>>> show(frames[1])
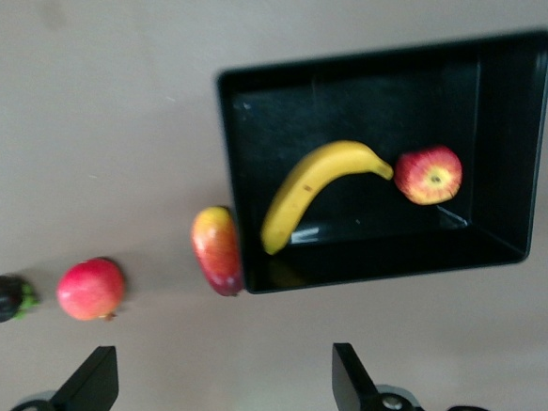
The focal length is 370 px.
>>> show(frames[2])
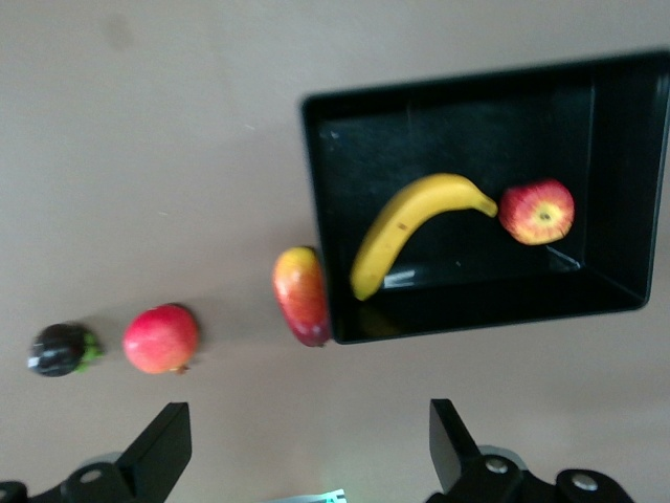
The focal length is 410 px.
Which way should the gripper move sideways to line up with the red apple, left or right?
right
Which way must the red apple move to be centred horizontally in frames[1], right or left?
left
